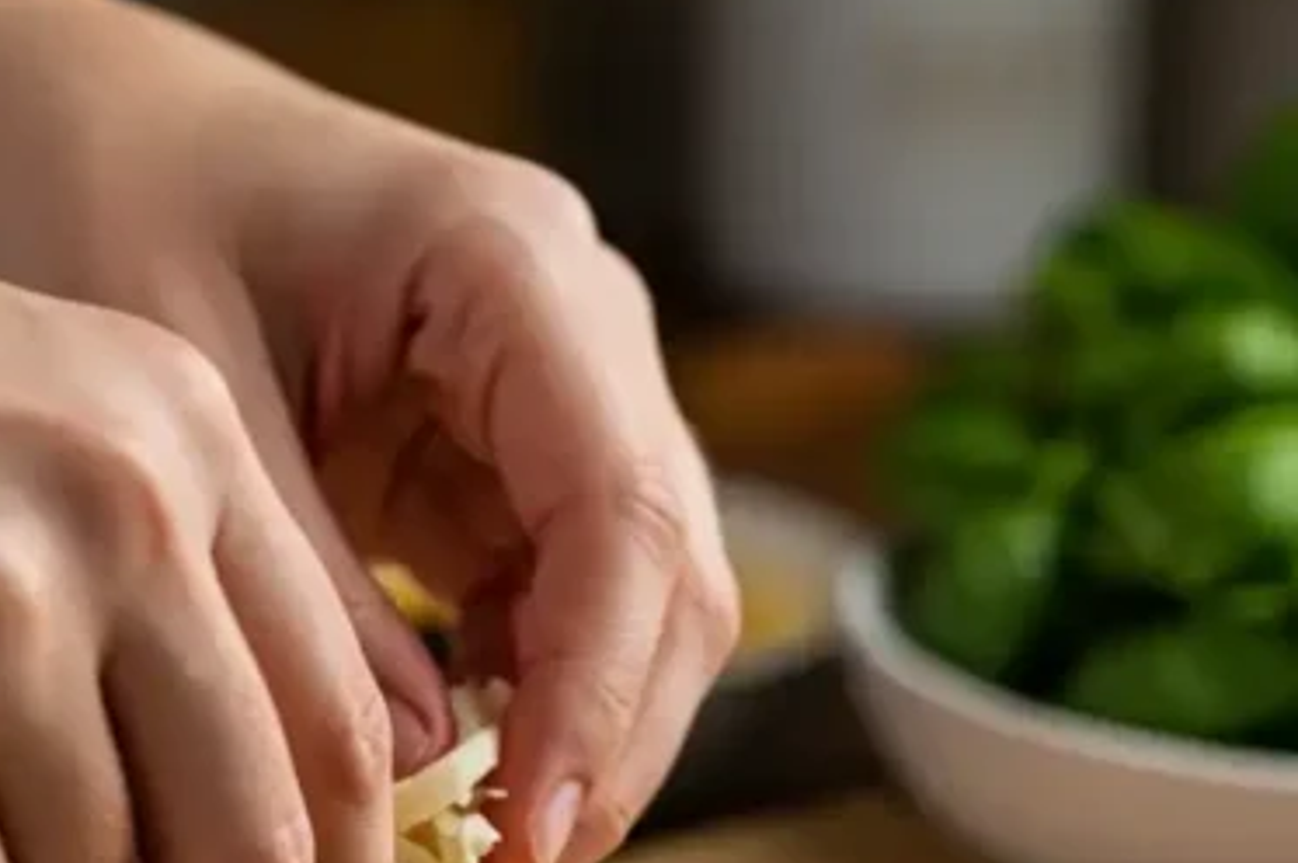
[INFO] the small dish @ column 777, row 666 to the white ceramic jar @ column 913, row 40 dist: 0.4 m.
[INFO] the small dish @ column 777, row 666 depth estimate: 1.2 m.
